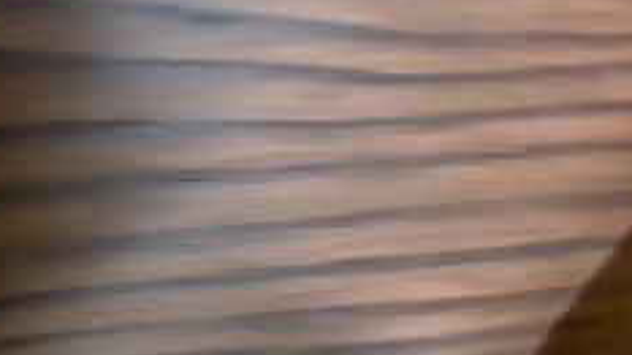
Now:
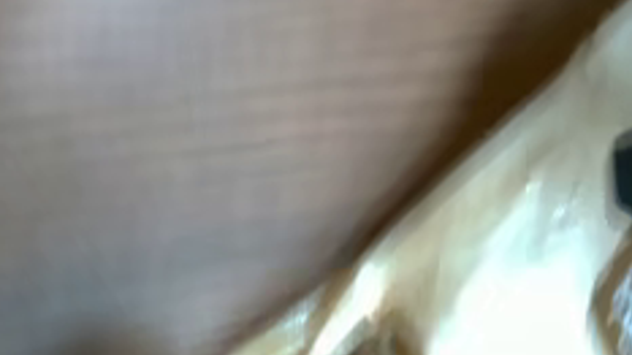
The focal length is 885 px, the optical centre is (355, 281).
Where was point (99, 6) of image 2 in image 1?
out of view
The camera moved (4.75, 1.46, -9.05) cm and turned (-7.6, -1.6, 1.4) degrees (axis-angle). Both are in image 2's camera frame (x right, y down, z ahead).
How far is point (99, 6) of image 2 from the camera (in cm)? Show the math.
Same point in image 1: out of view, so can't triangulate
Depth by eye ≈ 17.7 cm
